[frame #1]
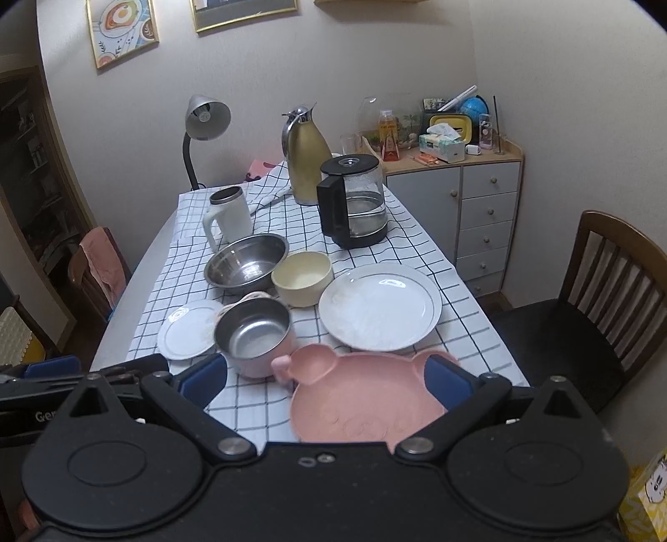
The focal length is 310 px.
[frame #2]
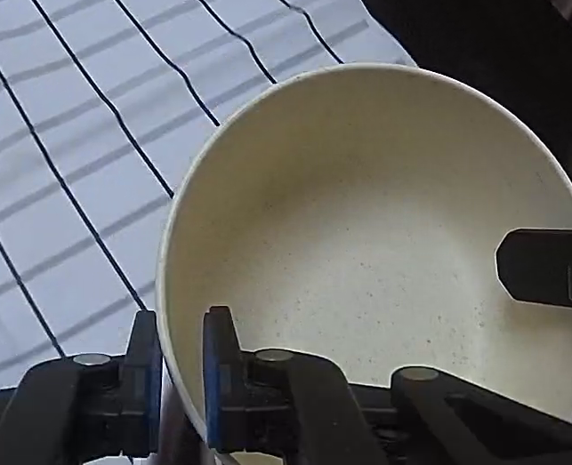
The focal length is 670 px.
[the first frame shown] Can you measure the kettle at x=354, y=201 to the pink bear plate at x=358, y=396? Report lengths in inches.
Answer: Roughly 15.2 inches
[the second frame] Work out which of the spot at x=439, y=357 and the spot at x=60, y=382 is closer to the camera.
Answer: The spot at x=60, y=382
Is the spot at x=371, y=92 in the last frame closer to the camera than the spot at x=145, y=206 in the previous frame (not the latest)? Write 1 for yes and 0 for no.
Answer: 1
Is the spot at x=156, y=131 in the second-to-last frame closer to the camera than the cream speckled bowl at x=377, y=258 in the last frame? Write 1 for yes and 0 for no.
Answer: 0
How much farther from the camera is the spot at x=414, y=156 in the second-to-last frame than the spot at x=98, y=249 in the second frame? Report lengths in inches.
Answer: 27.5 inches
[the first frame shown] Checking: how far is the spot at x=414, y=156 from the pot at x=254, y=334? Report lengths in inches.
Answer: Roughly 34.9 inches
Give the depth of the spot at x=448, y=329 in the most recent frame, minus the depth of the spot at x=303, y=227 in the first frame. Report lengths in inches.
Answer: -23.3 inches
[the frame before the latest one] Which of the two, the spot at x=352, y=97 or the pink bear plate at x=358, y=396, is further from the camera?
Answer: The spot at x=352, y=97
